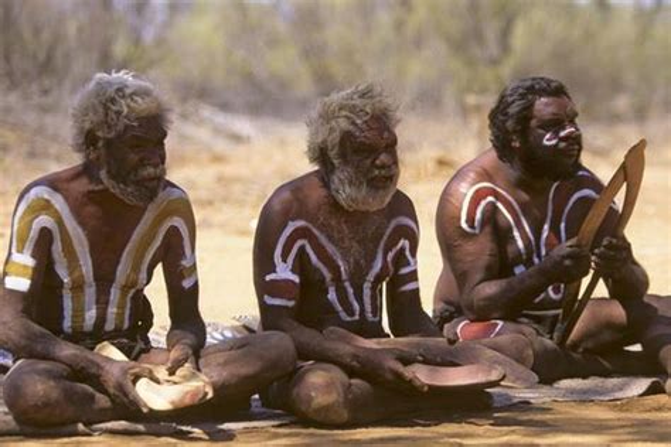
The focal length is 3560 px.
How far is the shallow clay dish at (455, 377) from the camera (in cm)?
1230.5
